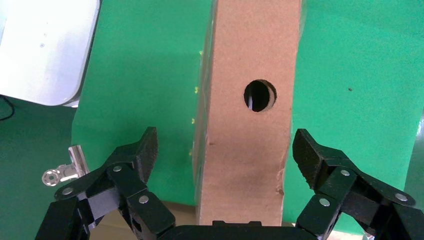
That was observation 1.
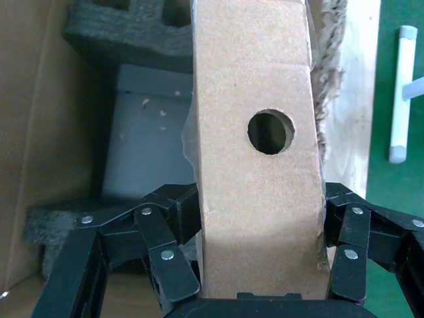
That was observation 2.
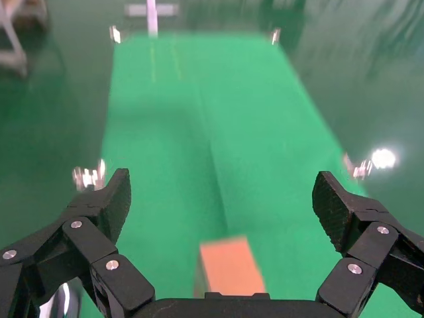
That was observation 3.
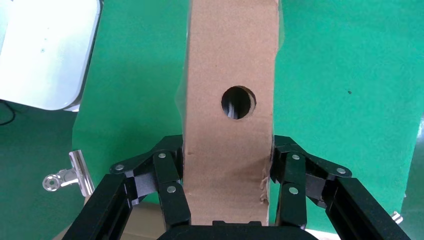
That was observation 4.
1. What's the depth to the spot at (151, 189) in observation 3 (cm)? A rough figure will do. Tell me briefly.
The spot at (151, 189) in observation 3 sits about 61 cm away.
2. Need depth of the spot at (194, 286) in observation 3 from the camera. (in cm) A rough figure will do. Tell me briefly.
Roughly 48 cm from the viewpoint.
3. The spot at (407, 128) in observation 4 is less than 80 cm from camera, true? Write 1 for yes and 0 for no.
1
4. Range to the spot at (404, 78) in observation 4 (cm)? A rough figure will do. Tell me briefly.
36 cm from the camera.
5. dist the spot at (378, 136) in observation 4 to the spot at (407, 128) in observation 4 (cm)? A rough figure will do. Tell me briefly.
approx 5 cm
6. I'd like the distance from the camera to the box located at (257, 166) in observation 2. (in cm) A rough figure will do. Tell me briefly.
Close to 12 cm.
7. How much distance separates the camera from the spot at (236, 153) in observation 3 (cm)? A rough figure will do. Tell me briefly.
It's 67 cm away.
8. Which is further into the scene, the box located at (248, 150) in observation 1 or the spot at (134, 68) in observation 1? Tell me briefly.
The spot at (134, 68) in observation 1.
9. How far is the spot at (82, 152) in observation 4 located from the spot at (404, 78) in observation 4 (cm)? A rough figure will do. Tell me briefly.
The distance is about 56 cm.
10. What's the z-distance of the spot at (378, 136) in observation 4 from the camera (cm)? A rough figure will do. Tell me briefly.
Somewhere near 36 cm.
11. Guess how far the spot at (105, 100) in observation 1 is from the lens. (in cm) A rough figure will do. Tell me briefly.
Estimated at 37 cm.
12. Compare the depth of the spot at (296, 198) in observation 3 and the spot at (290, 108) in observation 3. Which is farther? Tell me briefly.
The spot at (290, 108) in observation 3 sits farther back.
